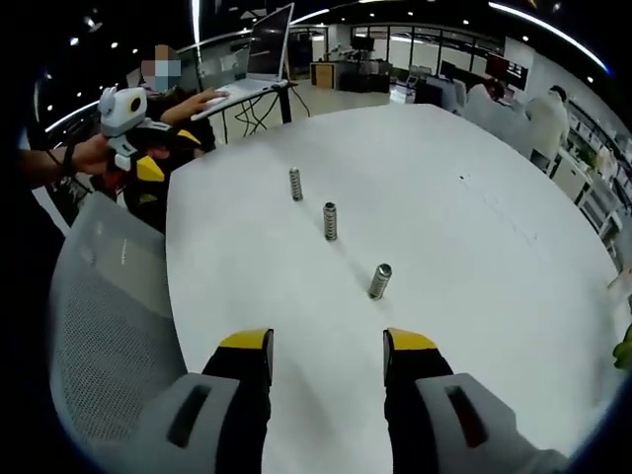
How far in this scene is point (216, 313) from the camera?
220 mm

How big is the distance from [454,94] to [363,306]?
463.6 cm

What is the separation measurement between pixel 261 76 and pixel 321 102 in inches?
132.94

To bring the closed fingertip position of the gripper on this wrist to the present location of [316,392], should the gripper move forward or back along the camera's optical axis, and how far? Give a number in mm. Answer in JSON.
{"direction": "forward", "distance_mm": 41}

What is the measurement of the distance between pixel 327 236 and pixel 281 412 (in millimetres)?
223

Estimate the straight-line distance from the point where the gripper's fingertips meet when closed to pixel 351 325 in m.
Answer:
0.093

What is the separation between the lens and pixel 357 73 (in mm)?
3650

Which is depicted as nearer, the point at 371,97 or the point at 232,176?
the point at 232,176

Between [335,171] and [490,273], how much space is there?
1.078 ft

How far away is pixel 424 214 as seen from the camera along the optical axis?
31.0 centimetres

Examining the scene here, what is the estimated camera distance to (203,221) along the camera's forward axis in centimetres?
32.1

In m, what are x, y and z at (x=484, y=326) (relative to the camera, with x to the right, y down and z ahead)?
(0.201, 0.107, 0.189)

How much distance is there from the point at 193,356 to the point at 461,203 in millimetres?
483

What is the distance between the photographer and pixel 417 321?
207 millimetres

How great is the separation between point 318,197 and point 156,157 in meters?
0.296

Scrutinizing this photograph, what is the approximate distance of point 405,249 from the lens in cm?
27.0

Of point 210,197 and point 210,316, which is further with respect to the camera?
point 210,197

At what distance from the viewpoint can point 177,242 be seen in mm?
294

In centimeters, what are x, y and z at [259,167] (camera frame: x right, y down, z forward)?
(-14.1, -16.0, 41.7)

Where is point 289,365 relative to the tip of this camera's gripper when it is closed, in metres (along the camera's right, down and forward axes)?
(-0.039, 0.065, 0.059)

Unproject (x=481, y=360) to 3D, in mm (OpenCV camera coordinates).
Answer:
(185, 141, 163)

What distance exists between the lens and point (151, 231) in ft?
0.947

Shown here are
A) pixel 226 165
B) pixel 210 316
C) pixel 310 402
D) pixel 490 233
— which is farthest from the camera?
pixel 226 165

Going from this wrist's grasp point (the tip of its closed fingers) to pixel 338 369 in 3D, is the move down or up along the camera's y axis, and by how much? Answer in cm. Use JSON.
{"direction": "down", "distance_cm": 6.7}

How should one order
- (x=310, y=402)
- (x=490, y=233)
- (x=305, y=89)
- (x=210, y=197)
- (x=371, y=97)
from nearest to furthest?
1. (x=310, y=402)
2. (x=490, y=233)
3. (x=210, y=197)
4. (x=371, y=97)
5. (x=305, y=89)

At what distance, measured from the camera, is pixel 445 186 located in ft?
1.180

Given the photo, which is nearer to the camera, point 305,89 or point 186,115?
point 186,115
